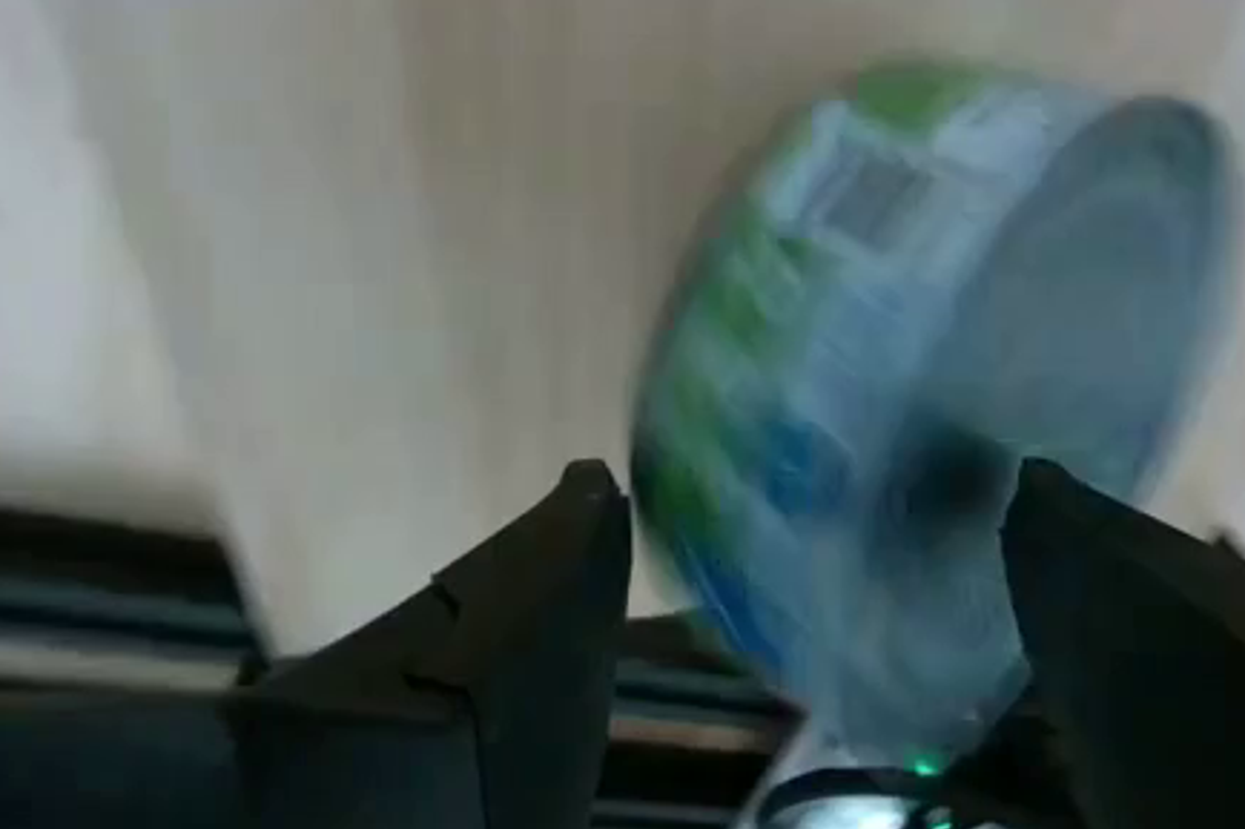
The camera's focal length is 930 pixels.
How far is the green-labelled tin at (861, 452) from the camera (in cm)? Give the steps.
Physical size ~ 8.1 cm
Opposite edges: (737, 658), (1082, 89)
Size in pixels = sqrt((1082 - 737)**2 + (658 - 89)**2) = 665 px
Depth = focal length * physical size / size in pixels = 930 * 8.1 / 665 = 11.3 cm
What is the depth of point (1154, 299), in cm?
12.3
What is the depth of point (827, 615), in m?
0.106
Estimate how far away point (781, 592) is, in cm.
10.7
